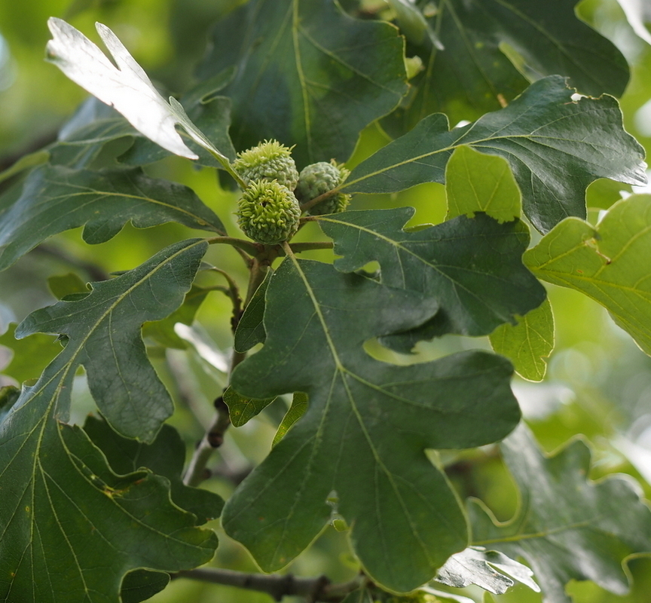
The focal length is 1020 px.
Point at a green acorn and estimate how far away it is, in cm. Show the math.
Location: (267, 164)
Opposite edges: (236, 159), (297, 171)
Apparent size = √((297 − 236)² + (171 − 159)²) = 62 px
True size ≈ 2.2 cm
Distance = focal length × true size / apparent size = 1020 × 2.2 / 62 = 36.2 cm
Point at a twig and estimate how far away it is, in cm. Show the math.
Location: (221, 408)
Opposite edges: (194, 483), (267, 248)
Apparent size = √((267 − 194)² + (483 − 248)²) = 246 px
True size ≈ 9.4 cm
Distance = focal length × true size / apparent size = 1020 × 9.4 / 246 = 39.0 cm
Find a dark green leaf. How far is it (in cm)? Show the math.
Location: (361, 426)
Opposite edges: (340, 273), (381, 583)
Apparent size = √((381 − 340)² + (583 − 273)²) = 313 px
True size ≈ 9.1 cm
Distance = focal length × true size / apparent size = 1020 × 9.1 / 313 = 29.7 cm
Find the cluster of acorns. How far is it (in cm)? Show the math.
Location: (282, 191)
Opposite edges: (240, 199), (344, 179)
Apparent size = √((344 − 240)² + (199 − 179)²) = 106 px
True size ≈ 3.6 cm
Distance = focal length × true size / apparent size = 1020 × 3.6 / 106 = 34.6 cm
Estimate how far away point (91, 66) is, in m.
0.294
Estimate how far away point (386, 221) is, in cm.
33.2
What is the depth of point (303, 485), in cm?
29.8
